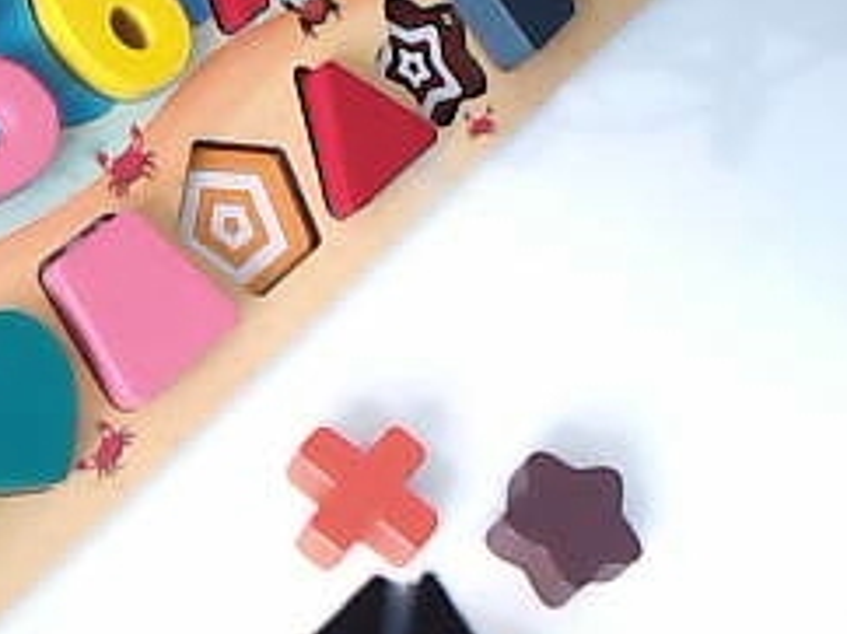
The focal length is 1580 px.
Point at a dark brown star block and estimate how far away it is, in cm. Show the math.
Location: (565, 530)
Endpoints: (516, 471), (617, 572)
Apparent size = sqrt((617 - 516)^2 + (572 - 471)^2) = 143 px
Physical size: about 3.7 cm
Depth = focal length * physical size / apparent size = 1580 * 3.7 / 143 = 40.9 cm
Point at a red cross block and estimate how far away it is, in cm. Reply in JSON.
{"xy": [362, 488], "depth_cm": 38.8}
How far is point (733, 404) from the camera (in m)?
0.471
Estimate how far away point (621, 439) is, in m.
0.446
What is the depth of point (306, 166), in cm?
42.0
